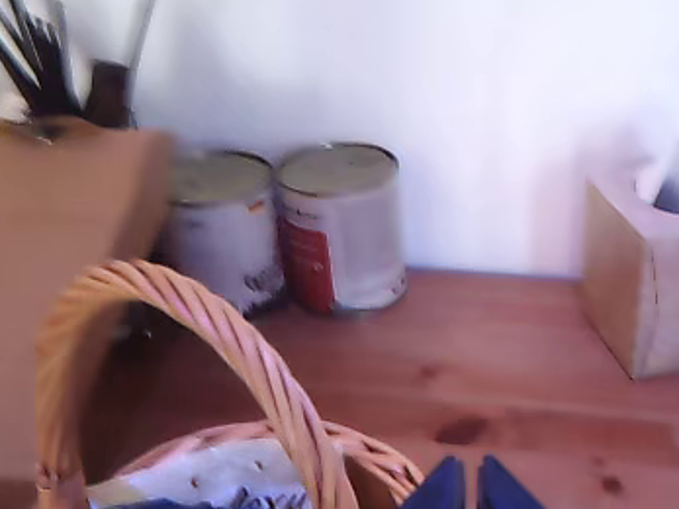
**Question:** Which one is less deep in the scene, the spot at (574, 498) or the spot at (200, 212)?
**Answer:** the spot at (574, 498)

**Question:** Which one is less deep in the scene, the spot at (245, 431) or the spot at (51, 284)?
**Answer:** the spot at (245, 431)

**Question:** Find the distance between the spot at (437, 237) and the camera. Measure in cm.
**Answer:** 80.4 centimeters

